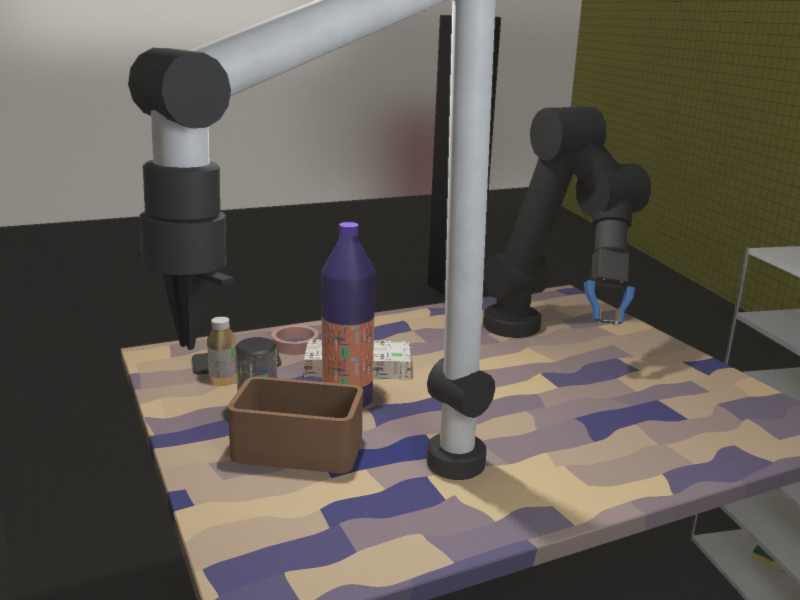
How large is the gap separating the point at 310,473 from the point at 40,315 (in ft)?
10.053

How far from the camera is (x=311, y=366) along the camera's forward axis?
1406mm

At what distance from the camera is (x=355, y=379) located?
1286 millimetres

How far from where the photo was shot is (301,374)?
1.424 m

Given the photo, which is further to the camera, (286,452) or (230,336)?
(230,336)

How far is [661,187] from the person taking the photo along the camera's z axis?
4817 millimetres

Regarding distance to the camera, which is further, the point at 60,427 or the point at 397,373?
the point at 60,427

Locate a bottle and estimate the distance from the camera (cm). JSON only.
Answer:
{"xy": [221, 353], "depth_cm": 134.8}

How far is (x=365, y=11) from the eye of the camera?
0.792m

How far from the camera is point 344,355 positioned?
1.267 meters

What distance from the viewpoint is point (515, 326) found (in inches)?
63.18

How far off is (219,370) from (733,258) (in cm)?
353.7

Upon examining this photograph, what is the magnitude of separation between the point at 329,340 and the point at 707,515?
165.5cm

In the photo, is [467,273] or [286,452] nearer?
[467,273]

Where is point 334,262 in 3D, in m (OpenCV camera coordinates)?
(-0.105, -0.060, 1.232)

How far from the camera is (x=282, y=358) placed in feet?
4.878

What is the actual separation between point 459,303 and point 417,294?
10.288ft

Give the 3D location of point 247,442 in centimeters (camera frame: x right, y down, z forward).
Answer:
(-22.3, 20.8, 112.6)
